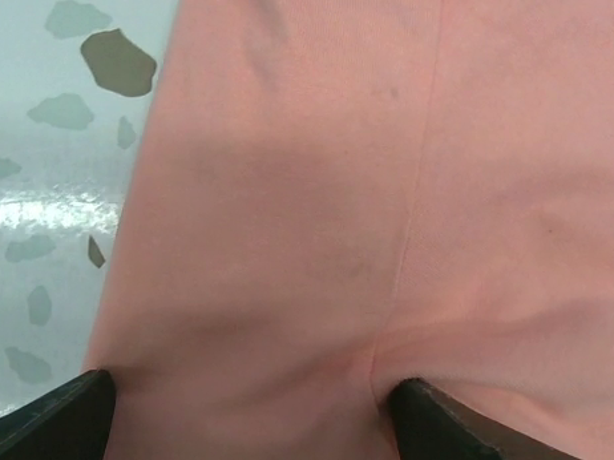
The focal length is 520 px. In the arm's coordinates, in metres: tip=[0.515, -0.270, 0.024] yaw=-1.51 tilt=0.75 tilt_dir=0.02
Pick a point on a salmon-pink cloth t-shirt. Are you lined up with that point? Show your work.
Salmon-pink cloth t-shirt: at (407, 176)
Where the gripper would land if lowered vertically: (249, 379)
Gap right in the image: about 0.045 m
Gap up in the image: about 0.058 m
Image right, in the arm's axes = (cos(yaw), sin(yaw)) = (cos(-1.51), sin(-1.51)) = (0.061, -0.998)
Image up, in the arm's axes = (-sin(yaw), cos(yaw)) = (0.998, 0.061)
Move = gap right * image right + gap up * image up = 0.045 * (0.061, -0.998) + 0.058 * (0.998, 0.061) = (0.061, -0.041) m
New position = tip + move = (0.515, -0.270) + (0.061, -0.041) = (0.576, -0.311) m
Length of the move = sqrt(0.061^2 + (-0.041)^2) = 0.073 m
Lined up (within 0.02 m)? 0.073 >= 0.02, so no
